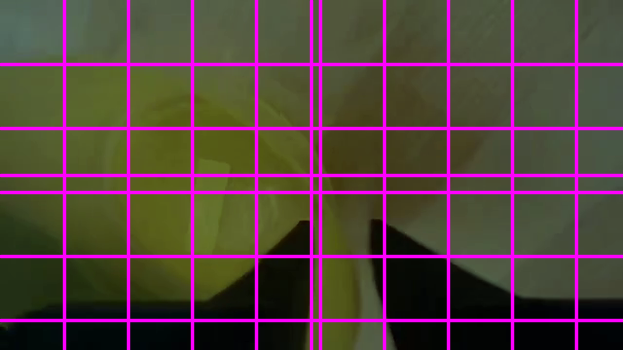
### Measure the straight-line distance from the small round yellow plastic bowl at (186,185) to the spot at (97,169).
3.8cm

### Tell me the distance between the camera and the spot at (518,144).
9.7cm

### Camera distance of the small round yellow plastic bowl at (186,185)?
11.9cm

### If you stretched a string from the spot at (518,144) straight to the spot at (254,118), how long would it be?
8.5cm

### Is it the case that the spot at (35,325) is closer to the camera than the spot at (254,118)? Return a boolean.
True

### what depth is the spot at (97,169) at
12.4cm

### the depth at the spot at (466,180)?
10.4cm

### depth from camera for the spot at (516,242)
11.1cm

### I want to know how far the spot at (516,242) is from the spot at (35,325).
12.8cm

